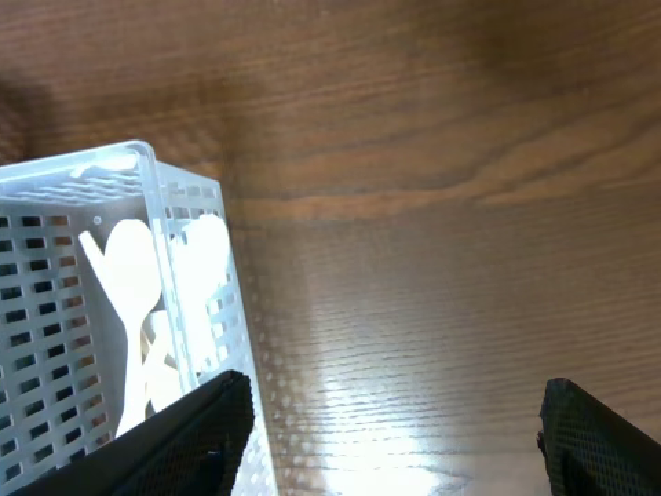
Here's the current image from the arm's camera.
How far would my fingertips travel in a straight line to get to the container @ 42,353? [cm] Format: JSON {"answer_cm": 26.8}
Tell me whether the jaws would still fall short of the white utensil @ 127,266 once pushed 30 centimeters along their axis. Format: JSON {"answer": false}
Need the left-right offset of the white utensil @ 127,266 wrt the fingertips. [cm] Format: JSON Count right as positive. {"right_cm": -17.0}
